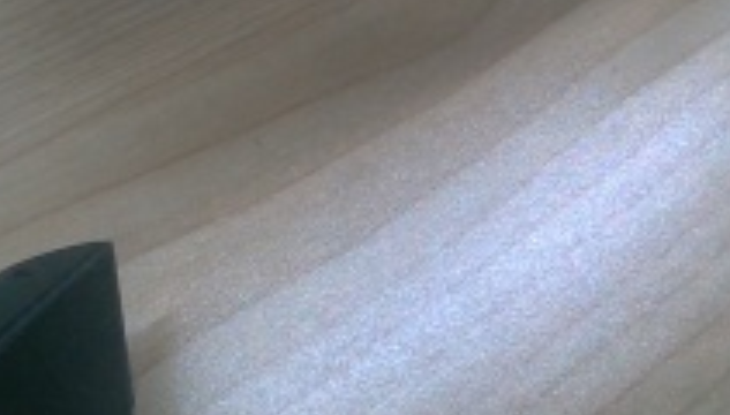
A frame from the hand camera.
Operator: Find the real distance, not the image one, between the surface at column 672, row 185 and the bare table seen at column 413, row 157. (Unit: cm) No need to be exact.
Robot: 5 centimeters
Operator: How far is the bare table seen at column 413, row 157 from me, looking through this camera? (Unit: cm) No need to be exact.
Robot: 15 centimeters
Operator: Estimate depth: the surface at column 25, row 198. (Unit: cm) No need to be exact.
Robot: 15 centimeters
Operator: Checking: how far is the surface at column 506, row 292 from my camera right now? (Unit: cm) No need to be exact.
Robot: 13 centimeters
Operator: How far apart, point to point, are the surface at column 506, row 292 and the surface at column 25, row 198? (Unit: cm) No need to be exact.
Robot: 9 centimeters
